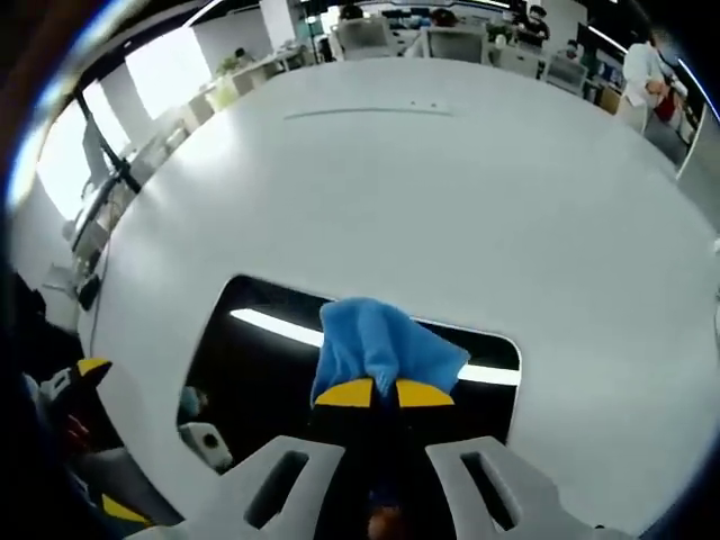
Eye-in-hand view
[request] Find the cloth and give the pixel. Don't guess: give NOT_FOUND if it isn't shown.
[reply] column 377, row 338
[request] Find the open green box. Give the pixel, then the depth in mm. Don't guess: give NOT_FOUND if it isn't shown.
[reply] NOT_FOUND
